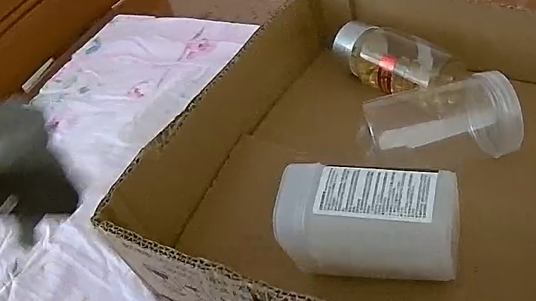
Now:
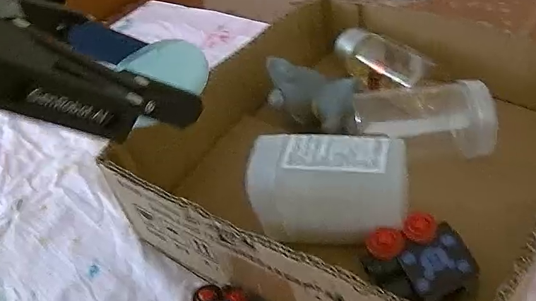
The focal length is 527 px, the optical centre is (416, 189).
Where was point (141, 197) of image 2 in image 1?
[152, 258]
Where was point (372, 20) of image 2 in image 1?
[367, 10]
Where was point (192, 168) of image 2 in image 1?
[197, 203]
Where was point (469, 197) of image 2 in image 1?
[507, 196]
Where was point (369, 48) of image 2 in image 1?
[370, 43]
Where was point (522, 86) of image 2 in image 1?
out of view
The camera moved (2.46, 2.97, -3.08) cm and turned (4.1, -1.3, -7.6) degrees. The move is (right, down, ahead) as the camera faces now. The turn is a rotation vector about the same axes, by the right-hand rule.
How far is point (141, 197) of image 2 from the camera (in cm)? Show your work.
Same point in image 1: (152, 258)
Lens distortion: too large to triangulate
Depth by eye ≈ 26.7 cm
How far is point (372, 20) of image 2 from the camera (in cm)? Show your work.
Same point in image 1: (367, 10)
Lens distortion: too large to triangulate
Depth by eye ≈ 42.1 cm
